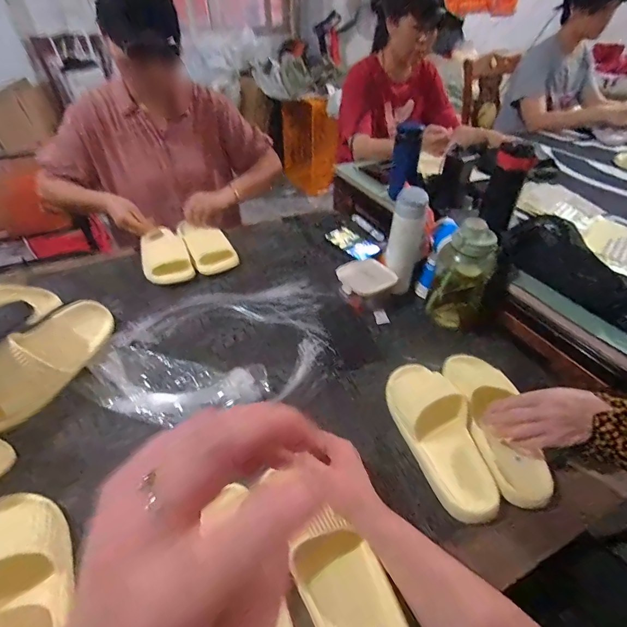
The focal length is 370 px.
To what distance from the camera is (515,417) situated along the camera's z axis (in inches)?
20.04

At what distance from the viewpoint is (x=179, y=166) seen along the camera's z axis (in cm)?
106.3

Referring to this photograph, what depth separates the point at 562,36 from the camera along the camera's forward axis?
1.538 metres

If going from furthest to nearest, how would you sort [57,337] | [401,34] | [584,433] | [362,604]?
[401,34]
[57,337]
[584,433]
[362,604]

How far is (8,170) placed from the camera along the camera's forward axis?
1.670 metres

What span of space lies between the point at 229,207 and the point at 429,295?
63.3 centimetres

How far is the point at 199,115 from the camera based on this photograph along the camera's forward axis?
1.023 metres

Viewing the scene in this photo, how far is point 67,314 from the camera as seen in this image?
623 millimetres

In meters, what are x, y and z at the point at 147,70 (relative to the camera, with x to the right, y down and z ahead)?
(-0.372, -0.546, 0.825)

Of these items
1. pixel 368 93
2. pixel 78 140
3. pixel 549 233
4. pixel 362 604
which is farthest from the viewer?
pixel 368 93

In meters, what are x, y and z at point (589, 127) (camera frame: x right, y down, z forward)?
(1.048, -0.706, 1.395)

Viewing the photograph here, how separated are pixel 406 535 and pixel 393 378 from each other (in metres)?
0.260

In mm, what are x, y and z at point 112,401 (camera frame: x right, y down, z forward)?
(-322, 140, 588)

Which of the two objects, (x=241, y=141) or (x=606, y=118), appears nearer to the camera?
(x=241, y=141)

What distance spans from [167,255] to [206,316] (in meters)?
0.238

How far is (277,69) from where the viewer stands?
247.7cm

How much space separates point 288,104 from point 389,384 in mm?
2524

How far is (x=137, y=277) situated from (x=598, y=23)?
1.954m

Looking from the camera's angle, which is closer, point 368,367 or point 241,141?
point 368,367

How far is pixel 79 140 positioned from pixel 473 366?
1097mm

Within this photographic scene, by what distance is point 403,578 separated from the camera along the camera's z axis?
1.278ft

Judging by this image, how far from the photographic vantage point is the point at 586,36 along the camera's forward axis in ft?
4.878

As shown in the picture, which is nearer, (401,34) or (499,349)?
(499,349)
